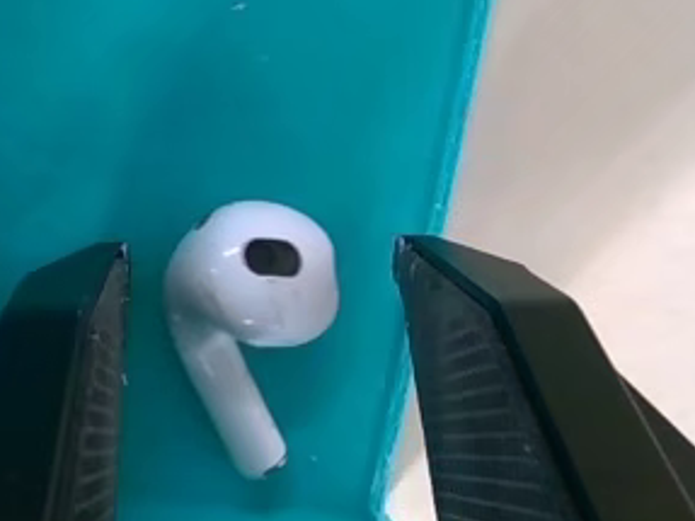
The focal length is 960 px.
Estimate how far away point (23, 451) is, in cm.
6.4
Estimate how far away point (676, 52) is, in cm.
13.0
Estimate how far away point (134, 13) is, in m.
0.12
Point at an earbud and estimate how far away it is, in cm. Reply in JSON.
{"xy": [248, 296], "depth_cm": 10.7}
